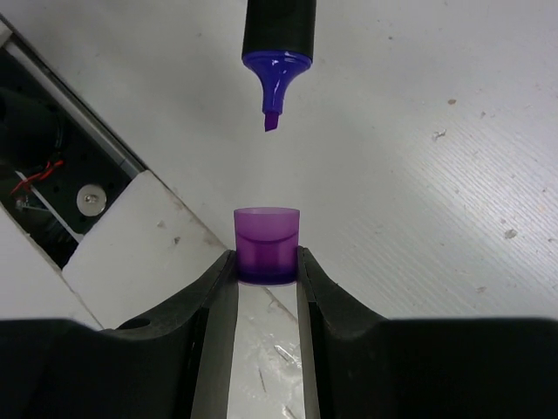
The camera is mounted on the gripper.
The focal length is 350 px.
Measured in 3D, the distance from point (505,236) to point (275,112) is 21.5 cm.
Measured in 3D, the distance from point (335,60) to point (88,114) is 23.3 cm.
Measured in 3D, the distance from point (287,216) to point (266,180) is 15.0 cm.
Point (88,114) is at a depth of 32.3 cm.
